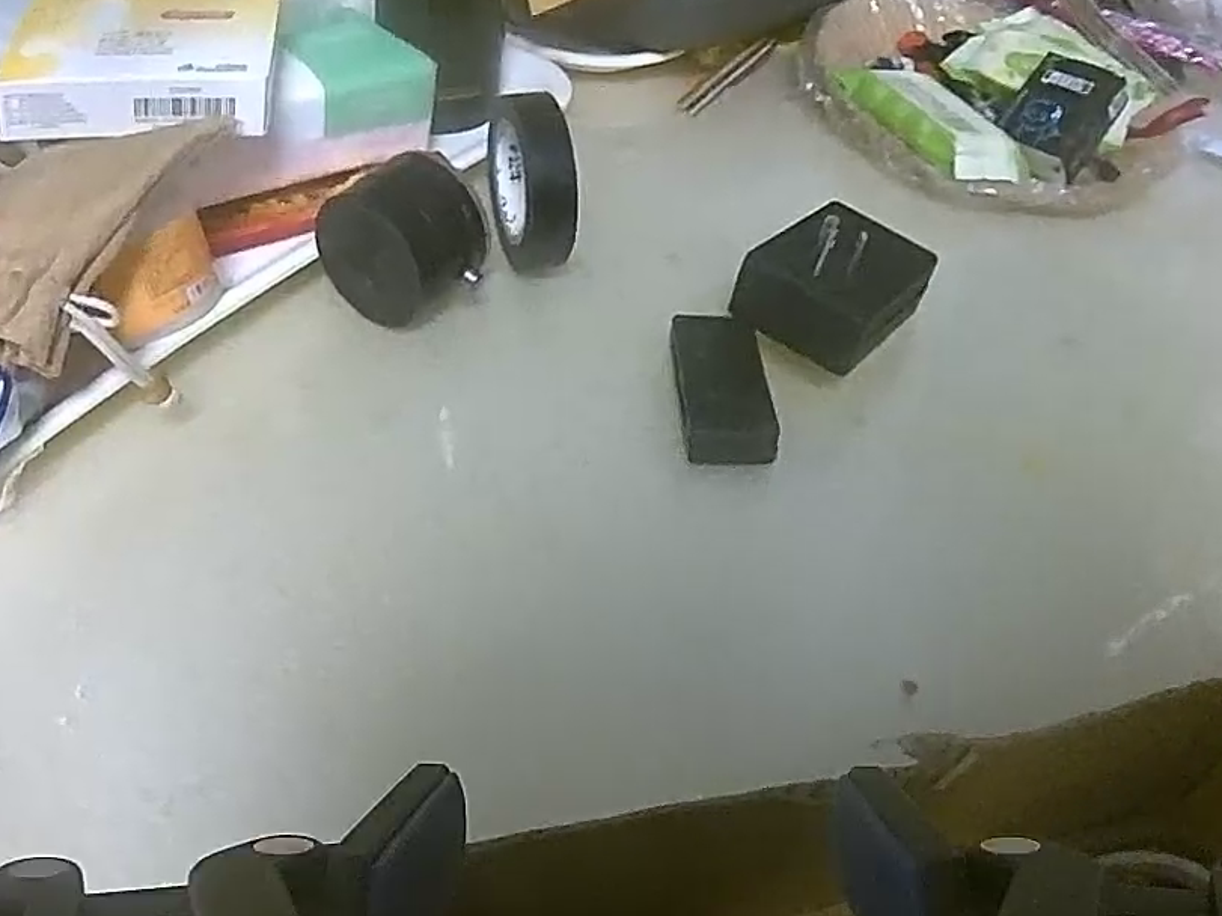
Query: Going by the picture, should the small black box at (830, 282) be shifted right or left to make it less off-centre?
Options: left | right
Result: left
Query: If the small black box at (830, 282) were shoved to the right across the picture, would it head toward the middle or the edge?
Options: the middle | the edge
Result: the edge
